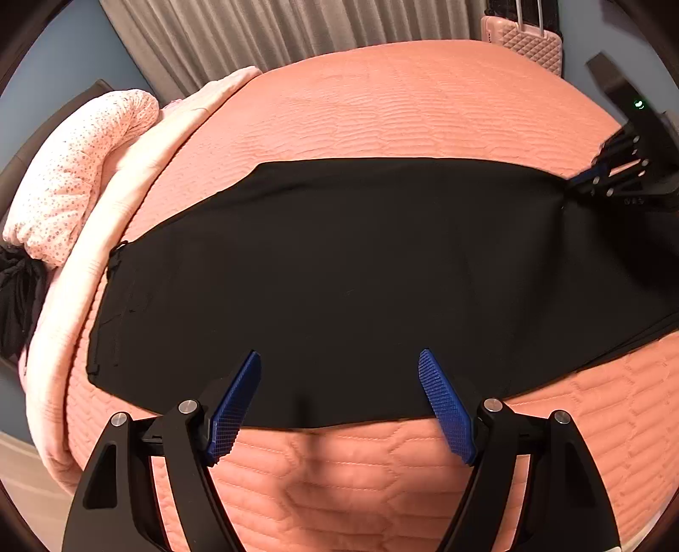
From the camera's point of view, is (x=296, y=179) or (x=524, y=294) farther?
(x=296, y=179)

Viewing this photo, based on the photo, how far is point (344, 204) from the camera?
22.8cm

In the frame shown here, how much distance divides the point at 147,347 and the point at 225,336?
0.104 m

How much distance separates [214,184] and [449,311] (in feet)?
1.292

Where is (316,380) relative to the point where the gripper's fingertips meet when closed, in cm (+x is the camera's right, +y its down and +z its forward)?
(-1.5, 2.5, 2.3)

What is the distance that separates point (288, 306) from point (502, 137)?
0.353 meters

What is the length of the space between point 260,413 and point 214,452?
0.346 ft

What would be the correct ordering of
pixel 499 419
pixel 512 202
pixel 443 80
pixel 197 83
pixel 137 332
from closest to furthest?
pixel 499 419 < pixel 512 202 < pixel 137 332 < pixel 443 80 < pixel 197 83

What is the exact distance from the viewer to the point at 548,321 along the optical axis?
130mm

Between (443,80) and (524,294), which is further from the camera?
(443,80)

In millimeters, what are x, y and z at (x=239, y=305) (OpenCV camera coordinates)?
(-82, 17, 200)

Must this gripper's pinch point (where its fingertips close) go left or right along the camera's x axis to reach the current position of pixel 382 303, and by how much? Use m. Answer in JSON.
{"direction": "right", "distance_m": 0.028}

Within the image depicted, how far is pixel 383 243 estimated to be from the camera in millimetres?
198

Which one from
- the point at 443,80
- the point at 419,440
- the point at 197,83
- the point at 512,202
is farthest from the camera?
the point at 197,83

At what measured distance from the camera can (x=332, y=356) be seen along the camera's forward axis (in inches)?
6.31

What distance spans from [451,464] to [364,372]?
0.086 meters

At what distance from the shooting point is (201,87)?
126.4 centimetres

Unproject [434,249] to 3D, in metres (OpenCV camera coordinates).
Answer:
(0.069, -0.025, 0.185)

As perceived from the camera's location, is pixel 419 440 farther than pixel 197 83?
No

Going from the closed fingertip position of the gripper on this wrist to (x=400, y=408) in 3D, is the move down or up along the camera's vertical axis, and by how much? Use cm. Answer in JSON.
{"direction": "down", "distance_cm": 4.0}

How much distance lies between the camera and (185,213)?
0.956 ft

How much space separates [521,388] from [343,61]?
941 millimetres

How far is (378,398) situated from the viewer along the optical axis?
145 mm

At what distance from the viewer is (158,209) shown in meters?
0.405

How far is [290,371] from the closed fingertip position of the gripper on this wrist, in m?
0.049

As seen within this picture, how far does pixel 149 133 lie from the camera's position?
2.236ft

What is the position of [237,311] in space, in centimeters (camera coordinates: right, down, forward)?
(-8.3, 2.2, 19.7)
